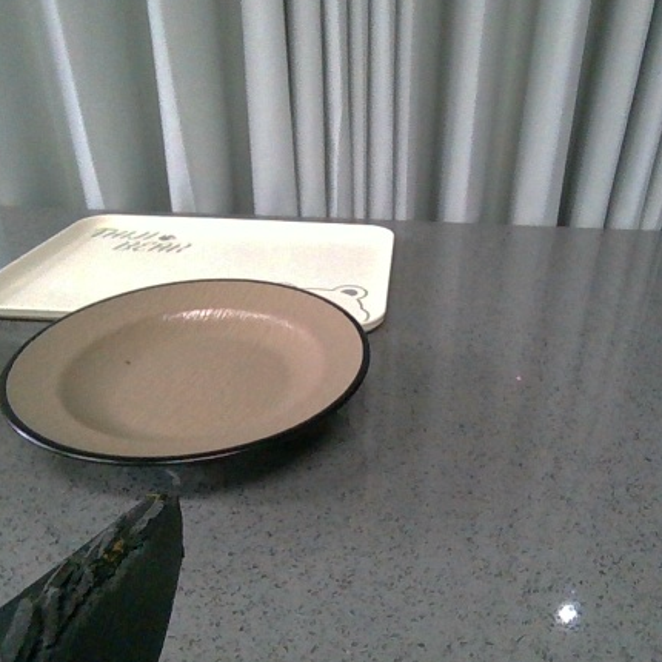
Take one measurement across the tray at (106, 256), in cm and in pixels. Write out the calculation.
Physical size ≈ 37.6 cm
Opposite edges: (9, 264), (388, 277)
Size in the image = sqrt((388 - 9)^2 + (277 - 264)^2) = 379 px
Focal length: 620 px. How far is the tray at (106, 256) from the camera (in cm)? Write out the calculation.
Distance from the camera = focal length * physical size / size in the image = 620 * 37.6 / 379 = 61.5 cm
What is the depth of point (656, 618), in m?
0.280
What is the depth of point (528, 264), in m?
0.682
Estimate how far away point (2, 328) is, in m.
0.517
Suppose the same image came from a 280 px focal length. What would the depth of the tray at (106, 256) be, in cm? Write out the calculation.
Distance from the camera = focal length * physical size / size in the image = 280 * 37.6 / 379 = 27.8 cm
